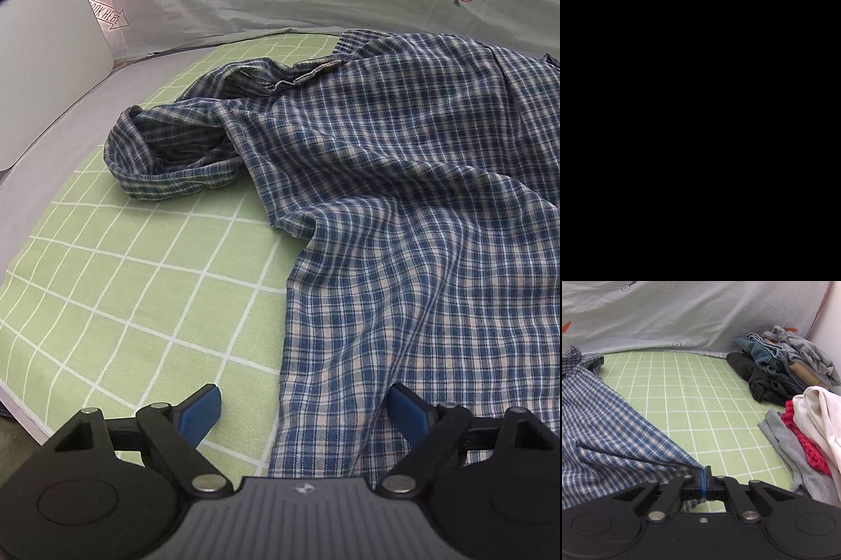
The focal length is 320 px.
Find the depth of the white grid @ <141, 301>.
20.0 cm
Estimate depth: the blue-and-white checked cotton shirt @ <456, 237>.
17.6 cm
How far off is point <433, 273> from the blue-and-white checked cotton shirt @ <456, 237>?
3.5 cm
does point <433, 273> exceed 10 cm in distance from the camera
yes
